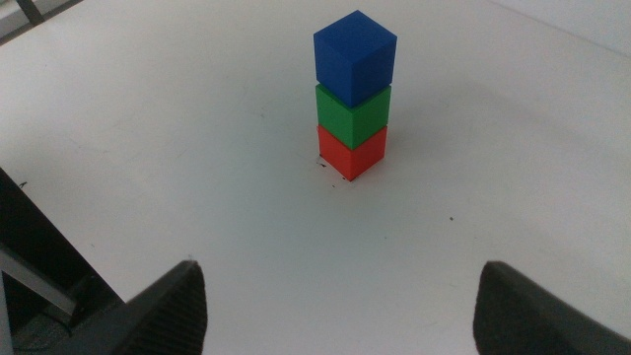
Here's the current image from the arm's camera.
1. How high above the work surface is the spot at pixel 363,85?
Its height is 12.5 cm.
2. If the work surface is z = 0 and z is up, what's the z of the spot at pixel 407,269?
It's 0.0 cm up.
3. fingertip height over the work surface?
I'd estimate 27.6 cm.
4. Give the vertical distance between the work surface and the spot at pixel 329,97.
It's 10.2 cm up.
